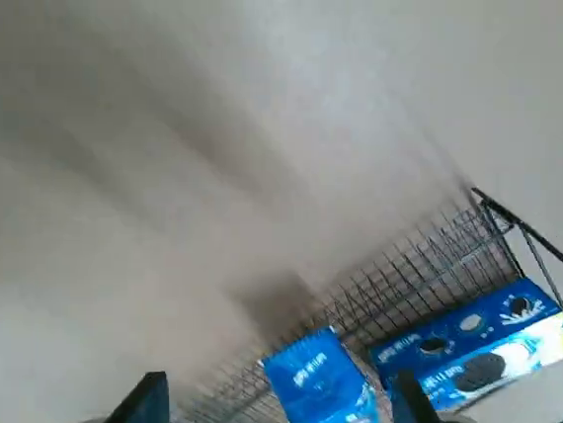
**Question:** Which side should the gripper move toward to increase its distance from the box at (x=513, y=331)?
**Answer:** Left.

**Question:** How must the rack at (x=455, y=257) translate in the camera frame (left/right, up/down, forward/back) to arrive where the box at (x=513, y=331) is? Answer in metres. Round it.
**Answer:** Right: 0.04 m, down: 0.06 m, back: 0.03 m.

